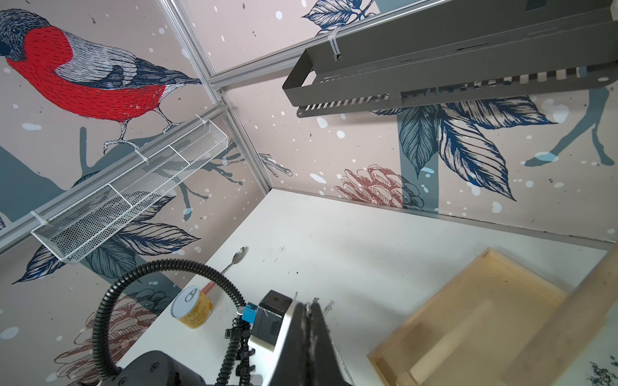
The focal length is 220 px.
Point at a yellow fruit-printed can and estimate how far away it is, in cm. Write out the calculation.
Pixel: (191, 306)
Endpoints: (177, 296), (207, 317)
Apparent span = √((207 − 177)² + (317 − 296)²) = 37 px
Real span ≈ 9.4 cm
Distance = focal length × real span ÷ apparent span = 220 × 9.4 ÷ 37 = 55.9 cm
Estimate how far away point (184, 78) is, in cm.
65.5
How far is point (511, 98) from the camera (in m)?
0.368
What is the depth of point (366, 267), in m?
0.509
